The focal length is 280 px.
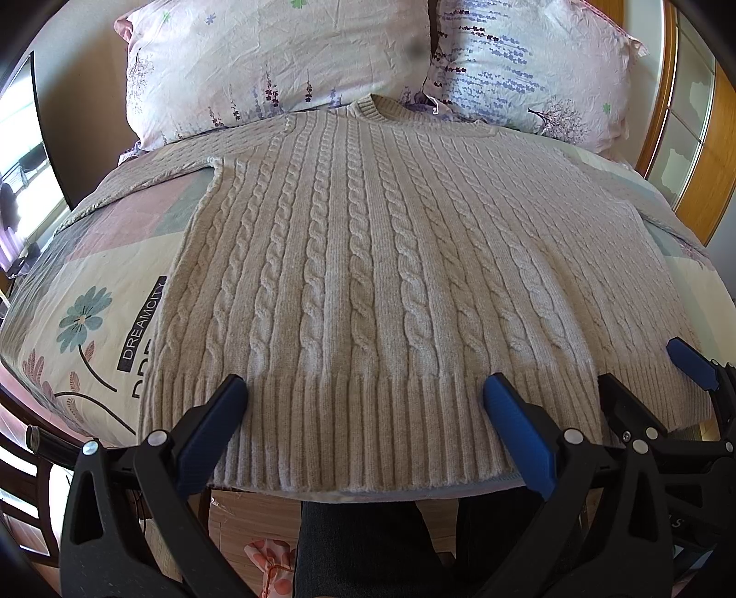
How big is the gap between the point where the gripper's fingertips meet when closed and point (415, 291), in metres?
0.05

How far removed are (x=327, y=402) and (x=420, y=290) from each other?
71mm

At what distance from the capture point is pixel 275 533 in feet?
1.77

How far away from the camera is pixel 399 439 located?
0.10 m

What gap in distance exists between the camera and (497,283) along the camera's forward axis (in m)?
0.15

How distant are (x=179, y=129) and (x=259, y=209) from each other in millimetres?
360

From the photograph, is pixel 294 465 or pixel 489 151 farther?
pixel 489 151

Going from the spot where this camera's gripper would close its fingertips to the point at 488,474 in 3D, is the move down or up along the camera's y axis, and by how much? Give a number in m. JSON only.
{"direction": "down", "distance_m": 0.031}

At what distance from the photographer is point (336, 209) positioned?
18.3 cm

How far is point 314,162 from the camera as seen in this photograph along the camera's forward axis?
9.28 inches

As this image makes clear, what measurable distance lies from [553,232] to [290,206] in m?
0.20

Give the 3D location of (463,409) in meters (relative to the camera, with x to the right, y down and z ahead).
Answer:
(0.039, 0.043, 0.103)

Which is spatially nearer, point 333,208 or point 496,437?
point 496,437

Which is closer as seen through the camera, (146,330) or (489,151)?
(146,330)

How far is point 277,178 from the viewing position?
0.22 metres

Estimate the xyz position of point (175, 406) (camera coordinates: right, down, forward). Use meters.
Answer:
(-0.084, 0.046, 0.098)

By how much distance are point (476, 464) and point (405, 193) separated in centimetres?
18.1

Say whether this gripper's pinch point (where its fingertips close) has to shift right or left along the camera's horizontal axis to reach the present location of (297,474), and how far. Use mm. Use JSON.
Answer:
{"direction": "left", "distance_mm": 25}

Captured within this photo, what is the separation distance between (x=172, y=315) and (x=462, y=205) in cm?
20.5

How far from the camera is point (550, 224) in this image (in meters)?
0.19

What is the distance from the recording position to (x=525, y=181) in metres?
0.24

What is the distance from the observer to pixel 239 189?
0.21 m

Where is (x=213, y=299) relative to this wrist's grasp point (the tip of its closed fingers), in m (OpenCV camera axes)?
(-0.080, -0.036, 0.004)

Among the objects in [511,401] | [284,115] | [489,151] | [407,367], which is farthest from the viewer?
[284,115]

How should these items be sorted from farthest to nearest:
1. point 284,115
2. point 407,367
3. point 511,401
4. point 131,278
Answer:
point 284,115
point 131,278
point 407,367
point 511,401

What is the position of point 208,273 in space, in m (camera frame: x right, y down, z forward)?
(-0.092, -0.016, 0.146)

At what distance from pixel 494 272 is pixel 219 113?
0.45 meters
